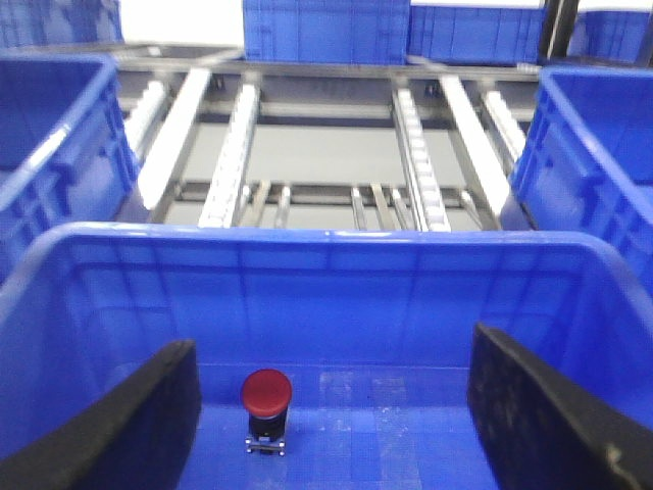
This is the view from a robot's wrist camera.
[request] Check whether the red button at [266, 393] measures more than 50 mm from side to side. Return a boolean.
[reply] false
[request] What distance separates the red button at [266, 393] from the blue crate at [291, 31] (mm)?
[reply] 1119 mm
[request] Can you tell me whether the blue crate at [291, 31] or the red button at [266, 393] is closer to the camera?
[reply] the red button
